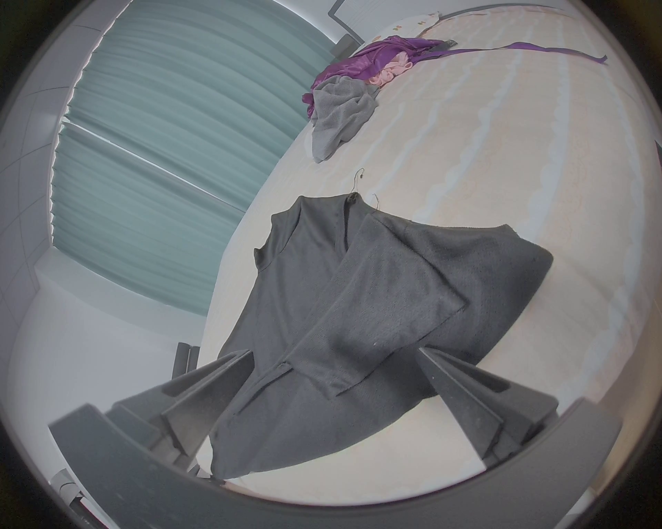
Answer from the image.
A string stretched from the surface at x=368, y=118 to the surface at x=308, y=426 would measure 0.48 meters.
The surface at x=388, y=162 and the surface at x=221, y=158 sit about 1.50 meters from each other.
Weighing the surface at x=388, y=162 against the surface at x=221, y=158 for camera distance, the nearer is the surface at x=388, y=162.
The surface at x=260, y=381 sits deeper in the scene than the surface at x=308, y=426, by 0.08 meters.
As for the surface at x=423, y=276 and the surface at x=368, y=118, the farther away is the surface at x=368, y=118.
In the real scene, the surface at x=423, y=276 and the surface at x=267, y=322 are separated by 0.23 meters, point to point.
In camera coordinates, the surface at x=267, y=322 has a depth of 0.25 meters.
